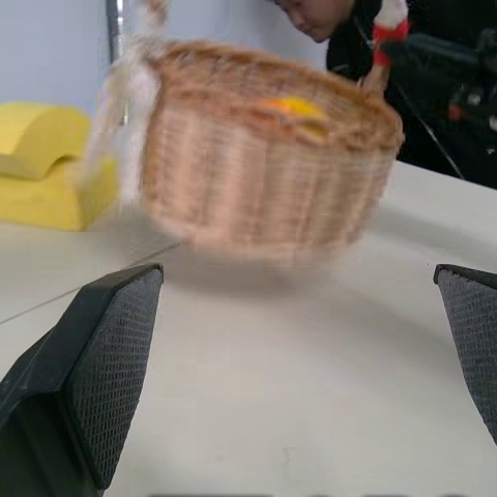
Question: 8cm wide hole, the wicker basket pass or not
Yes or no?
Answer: No.

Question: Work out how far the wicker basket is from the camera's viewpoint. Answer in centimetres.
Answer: 24.3

